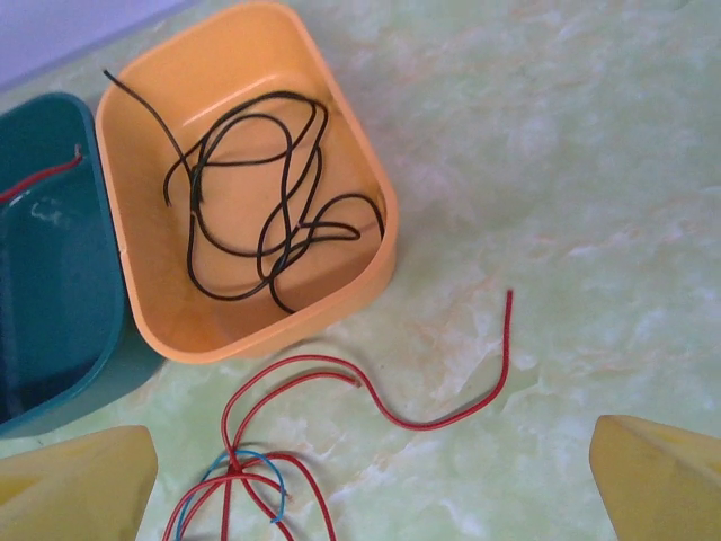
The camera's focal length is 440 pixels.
Prompt: How far away does the marbled green tabletop at (586, 203) sit from the point where this was shot?
(a) 14.3 centimetres
(b) 27.5 centimetres
(c) 52.9 centimetres
Response: b

Prompt: does the surface at (61, 221) exceed 90 centimetres in distance from the camera
(a) Yes
(b) No
Response: b

Prompt: Along the viewing direction, how far away is the surface at (229, 38)?
(a) 32.9 centimetres
(b) 15.5 centimetres
Response: a

Prompt: please estimate depth for the surface at (138, 149)
(a) 32.9 centimetres
(b) 21.8 centimetres
Response: a

Prompt: From the marbled green tabletop at (586, 203), how far is the surface at (229, 38)?
(a) 16.1 centimetres
(b) 28.1 centimetres
Response: b

Prompt: Estimate the distance from the camera to the surface at (96, 379).
(a) 13.3 centimetres
(b) 45.0 centimetres
(c) 24.4 centimetres
Response: c

Prompt: Range to the surface at (366, 87)?
(a) 74.9 centimetres
(b) 34.6 centimetres
Response: b

Prompt: Give me the depth of the surface at (285, 523).
(a) 55.4 centimetres
(b) 37.7 centimetres
(c) 25.6 centimetres
(d) 81.5 centimetres
Response: c

